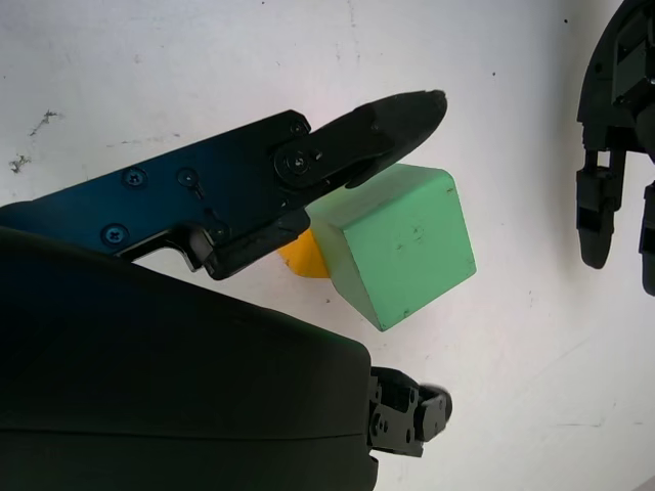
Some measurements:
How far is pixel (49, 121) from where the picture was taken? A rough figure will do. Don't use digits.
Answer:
eight inches
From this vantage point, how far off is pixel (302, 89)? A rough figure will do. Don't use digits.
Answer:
ten inches
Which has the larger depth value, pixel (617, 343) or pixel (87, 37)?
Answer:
pixel (617, 343)
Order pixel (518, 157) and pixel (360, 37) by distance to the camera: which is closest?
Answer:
pixel (360, 37)
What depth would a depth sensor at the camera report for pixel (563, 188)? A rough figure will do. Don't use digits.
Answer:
fifteen inches
